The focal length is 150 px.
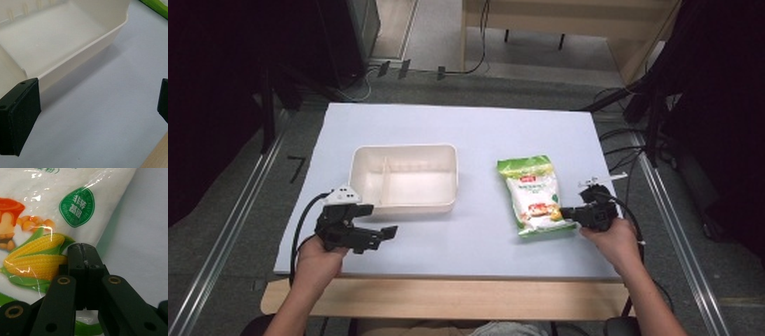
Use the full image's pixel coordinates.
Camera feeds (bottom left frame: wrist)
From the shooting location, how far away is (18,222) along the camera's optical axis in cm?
9.5

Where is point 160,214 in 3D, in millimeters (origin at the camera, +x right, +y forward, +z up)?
(62, 130, 31)

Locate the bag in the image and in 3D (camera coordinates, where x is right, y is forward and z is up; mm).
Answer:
[38,220], at (-32, 104, 22)

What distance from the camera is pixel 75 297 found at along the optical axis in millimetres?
66

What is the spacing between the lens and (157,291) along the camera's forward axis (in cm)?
11.4

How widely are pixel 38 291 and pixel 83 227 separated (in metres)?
0.05

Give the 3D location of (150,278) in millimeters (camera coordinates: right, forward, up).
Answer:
(50, 118, -20)

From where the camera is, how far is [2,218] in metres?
0.10

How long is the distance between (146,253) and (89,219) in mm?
54

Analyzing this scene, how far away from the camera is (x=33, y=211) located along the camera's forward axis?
0.10 meters

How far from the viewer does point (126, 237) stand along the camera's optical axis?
12.9 cm

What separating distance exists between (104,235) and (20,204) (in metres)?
0.07

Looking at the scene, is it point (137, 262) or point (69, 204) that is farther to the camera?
point (137, 262)

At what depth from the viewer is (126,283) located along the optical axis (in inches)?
2.83

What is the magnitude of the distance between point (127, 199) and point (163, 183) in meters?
0.03

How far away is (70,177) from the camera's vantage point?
99 mm

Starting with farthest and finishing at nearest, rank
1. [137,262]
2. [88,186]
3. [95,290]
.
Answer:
[137,262] > [88,186] > [95,290]

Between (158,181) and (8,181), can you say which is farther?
(158,181)
